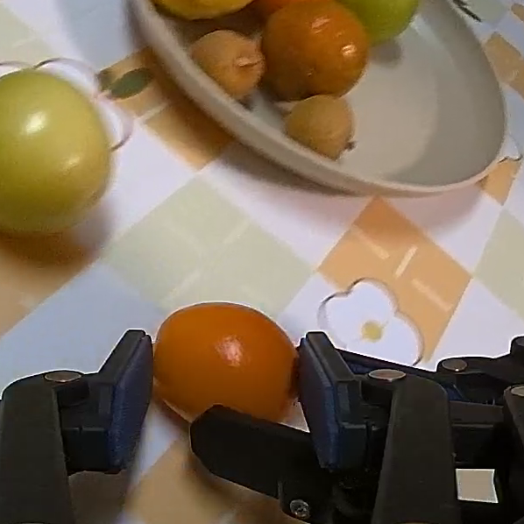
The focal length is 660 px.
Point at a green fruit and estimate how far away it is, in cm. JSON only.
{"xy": [30, 140], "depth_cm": 16.8}
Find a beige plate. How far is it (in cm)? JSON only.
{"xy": [429, 104], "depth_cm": 32.1}
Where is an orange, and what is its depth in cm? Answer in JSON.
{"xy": [215, 353], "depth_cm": 16.0}
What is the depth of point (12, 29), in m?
0.244
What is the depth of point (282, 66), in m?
0.252
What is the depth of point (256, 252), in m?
0.229
